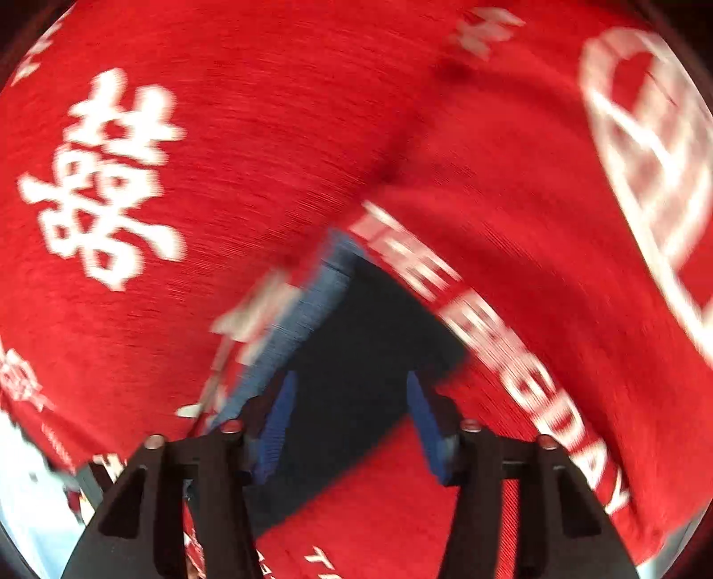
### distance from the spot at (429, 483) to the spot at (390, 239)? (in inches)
8.7 in

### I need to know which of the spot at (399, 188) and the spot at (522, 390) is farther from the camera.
The spot at (399, 188)

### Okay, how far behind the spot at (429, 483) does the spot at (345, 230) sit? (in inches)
4.0 in

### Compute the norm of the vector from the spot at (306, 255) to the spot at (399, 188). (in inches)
4.9 in

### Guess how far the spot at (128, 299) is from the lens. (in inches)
8.6 in

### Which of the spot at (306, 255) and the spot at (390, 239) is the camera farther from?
The spot at (306, 255)

